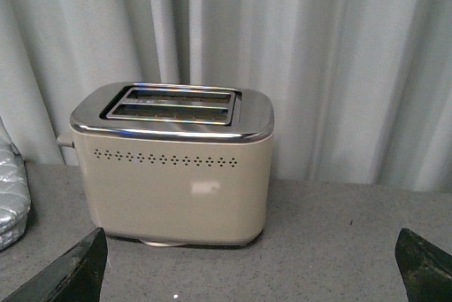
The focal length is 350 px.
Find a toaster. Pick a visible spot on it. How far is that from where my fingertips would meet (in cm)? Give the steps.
Where the fingertips would meet: at (243, 237), depth ~ 10.0 cm
Toaster: at (174, 158), depth ~ 40.2 cm
Ahead = object depth - fingertip depth = 40.2 - 10.0 = 30.2 cm
Right of the fingertips ~ -5.4 cm
Down from the fingertips ~ -2.3 cm
Distance = sqrt(ahead**2 + right**2 + down**2) = sqrt(30.2**2 + (-5.4)**2 + (-2.3)**2) = 30.8 cm
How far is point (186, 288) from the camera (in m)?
0.428
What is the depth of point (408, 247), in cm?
9.4
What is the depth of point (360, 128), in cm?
58.8
